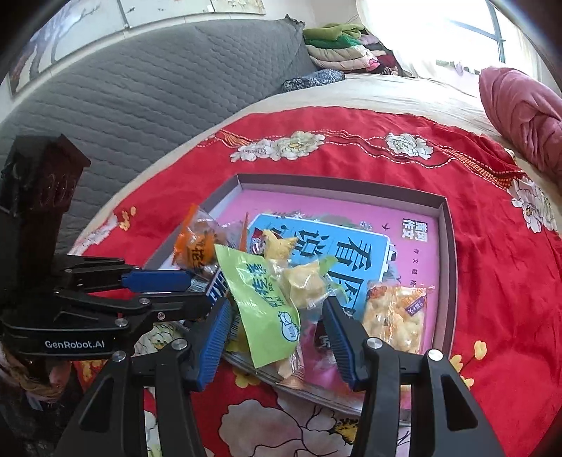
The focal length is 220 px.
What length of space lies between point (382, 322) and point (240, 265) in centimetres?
10.1

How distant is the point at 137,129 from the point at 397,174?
76.8cm

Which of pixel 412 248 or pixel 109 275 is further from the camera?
pixel 412 248

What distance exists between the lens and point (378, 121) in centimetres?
40.4

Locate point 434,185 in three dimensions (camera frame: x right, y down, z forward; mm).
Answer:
(218, -85, 235)

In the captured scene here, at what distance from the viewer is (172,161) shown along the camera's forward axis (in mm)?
545

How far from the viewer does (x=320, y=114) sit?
1.619ft

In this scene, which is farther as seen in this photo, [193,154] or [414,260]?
[193,154]

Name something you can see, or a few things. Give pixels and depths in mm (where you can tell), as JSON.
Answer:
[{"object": "grey padded headboard", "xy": [140, 92], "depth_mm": 497}, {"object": "green packet", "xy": [263, 298], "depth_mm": 118}, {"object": "blue printed panel", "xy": [337, 253]}]

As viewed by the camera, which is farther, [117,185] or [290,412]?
[117,185]

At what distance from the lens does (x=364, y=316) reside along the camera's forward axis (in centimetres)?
13.4

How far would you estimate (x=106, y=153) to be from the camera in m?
0.476

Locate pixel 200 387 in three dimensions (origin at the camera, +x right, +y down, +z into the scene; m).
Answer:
(-0.029, 0.052, 0.063)

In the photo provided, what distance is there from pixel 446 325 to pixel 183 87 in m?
0.988

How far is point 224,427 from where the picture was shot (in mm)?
122

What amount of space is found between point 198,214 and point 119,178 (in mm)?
582

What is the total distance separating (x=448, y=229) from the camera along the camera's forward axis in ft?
0.550

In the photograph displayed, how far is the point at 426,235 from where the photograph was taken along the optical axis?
19.5 cm
